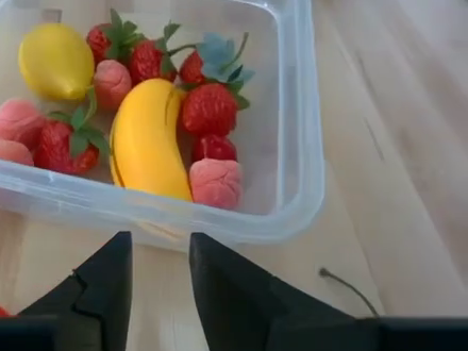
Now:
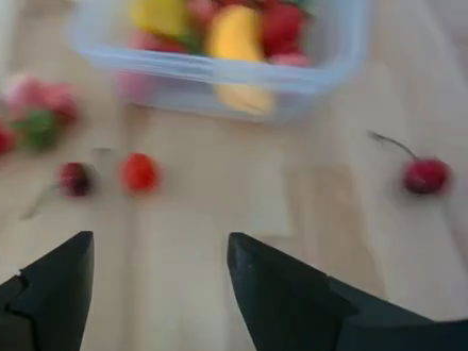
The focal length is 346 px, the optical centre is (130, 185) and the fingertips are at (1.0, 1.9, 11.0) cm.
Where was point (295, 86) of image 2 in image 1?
[227, 231]
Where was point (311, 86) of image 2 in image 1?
[252, 235]
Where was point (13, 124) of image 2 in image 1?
out of view
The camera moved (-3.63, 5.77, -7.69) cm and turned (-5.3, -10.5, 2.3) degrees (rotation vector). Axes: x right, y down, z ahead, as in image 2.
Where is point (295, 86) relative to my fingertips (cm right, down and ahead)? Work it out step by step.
In image 1: (227, 231)
Lens distortion: small
Without the rotation = (227, 231) rotated by (5.3, 10.5, -2.3) degrees = (300, 195)
Shift in y = 195 - 86 = 109 px
Pixels from centre = 195 - 185 = 10 px
Depth = (focal length * move down - pixels from centre * move ahead) / shift = (346 * 5.77 - 10 * (-7.69)) / 109 = (1996.42 - (-76.9)) / 109 = 2073.32 / 109 = 19.0 cm
Right of the camera = (x - centre x) * depth / focal length = (295 - 130) * 19.0 / 346 = 9.1 cm
Down from the camera = (y - centre y) * depth / focal length = (86 - 185) * 19.0 / 346 = -5.4 cm
Offset = (right, down, depth) - fingertips = (9.1, -5.4, 19.0) - (1.0, 1.9, 11.0) = (8.1, -7.3, 8.0) cm
Would the fingertips close on that exact spot? no
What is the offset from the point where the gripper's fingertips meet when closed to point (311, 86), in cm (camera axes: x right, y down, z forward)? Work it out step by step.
In image 1: (252, 235)
Lens distortion: small
Without the rotation = (252, 235) rotated by (5.3, 10.5, -2.3) degrees = (329, 199)
Shift in y = 199 - 86 = 113 px
Pixels from centre = 199 - 185 = 14 px
Depth = (focal length * move down - pixels from centre * move ahead) / shift = (346 * 5.77 - 14 * (-7.69)) / 113 = (1996.42 - (-107.66)) / 113 = 2104.08 / 113 = 18.6 cm
Right of the camera = (x - centre x) * depth / focal length = (311 - 130) * 18.6 / 346 = 9.7 cm
Down from the camera = (y - centre y) * depth / focal length = (86 - 185) * 18.6 / 346 = -5.3 cm
Offset = (right, down, depth) - fingertips = (9.7, -5.3, 18.6) - (1.0, 1.9, 11.0) = (8.7, -7.2, 7.6) cm
Would the fingertips close on that exact spot? no
